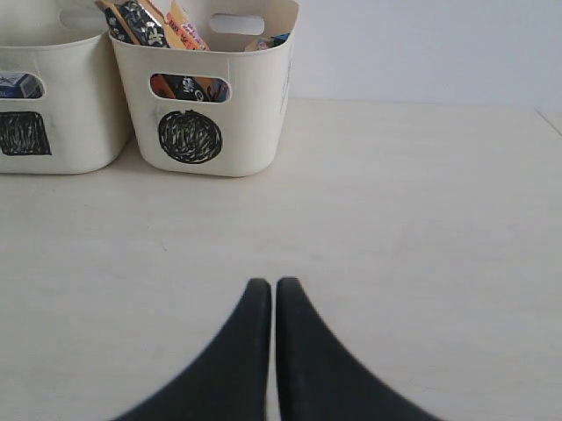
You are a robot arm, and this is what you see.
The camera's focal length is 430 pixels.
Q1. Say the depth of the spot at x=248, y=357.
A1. 77 mm

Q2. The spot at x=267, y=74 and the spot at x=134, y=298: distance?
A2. 232 mm

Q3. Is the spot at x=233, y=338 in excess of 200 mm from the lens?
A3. No

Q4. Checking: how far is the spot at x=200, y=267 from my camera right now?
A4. 372 mm

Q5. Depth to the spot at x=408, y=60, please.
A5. 623 mm

